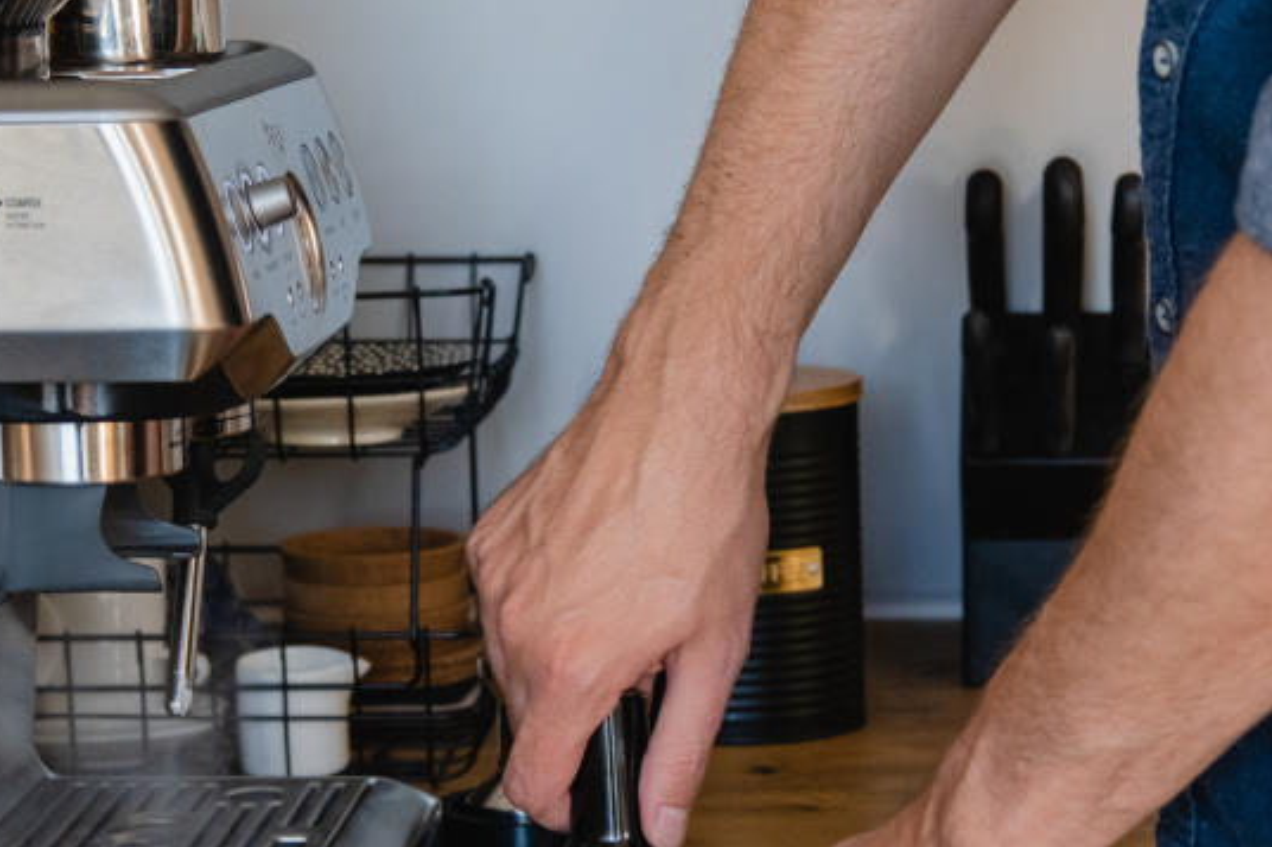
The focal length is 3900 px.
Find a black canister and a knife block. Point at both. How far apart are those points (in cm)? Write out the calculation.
Black canister: at (808, 577), depth ≈ 169.3 cm
Knife block: at (1028, 475), depth ≈ 172.1 cm
Offset across the image ≈ 10.9 cm
Depth offset = 172.1 − 169.3 = 2.8 cm
Total distance = √(offset across the image² + depth offset²) = √(10.9² + 2.8²) = 11.3 cm
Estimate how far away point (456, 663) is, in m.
1.664
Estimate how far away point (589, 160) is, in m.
1.896
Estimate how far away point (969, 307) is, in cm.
189.0
